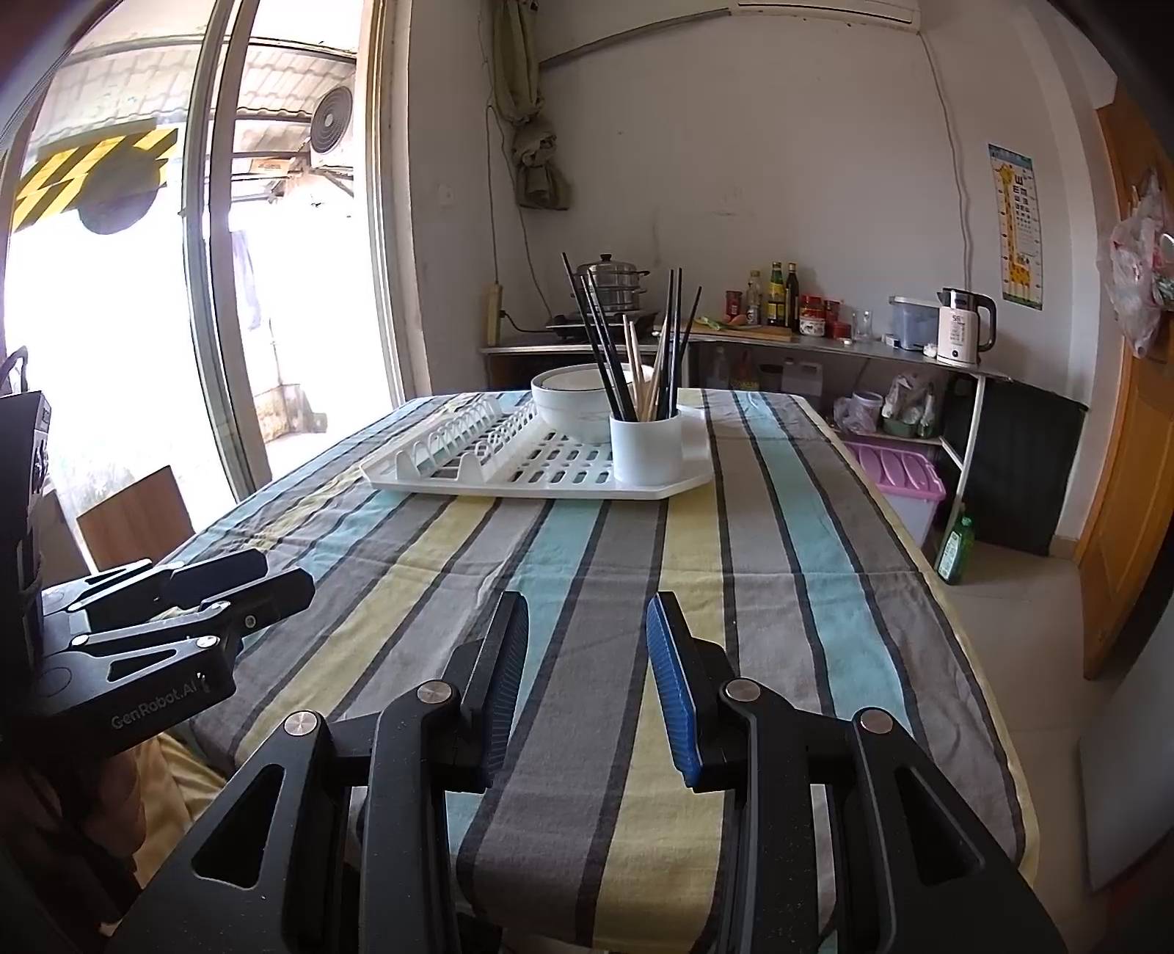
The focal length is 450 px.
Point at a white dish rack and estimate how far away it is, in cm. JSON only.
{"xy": [434, 461], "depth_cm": 49.4}
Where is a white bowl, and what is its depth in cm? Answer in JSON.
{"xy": [569, 395], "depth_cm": 48.2}
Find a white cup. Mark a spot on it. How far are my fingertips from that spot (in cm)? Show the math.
Where the fingertips would meet: at (587, 617), depth ≈ 12.9 cm
White cup: at (646, 448), depth ≈ 39.7 cm
Forward = object depth − fingertip depth = 39.7 − 12.9 = 26.8 cm
Right of the fingertips ≈ 5.4 cm
Down from the fingertips ≈ -7.5 cm
Total distance = √(forward² + right² + down²) = √(26.8² + 5.4² + (-7.5)²) = 28.3 cm
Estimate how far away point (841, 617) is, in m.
0.25
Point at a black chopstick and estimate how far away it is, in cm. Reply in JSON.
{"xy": [617, 412], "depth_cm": 42.7}
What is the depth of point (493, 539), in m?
0.37
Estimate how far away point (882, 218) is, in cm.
119.1
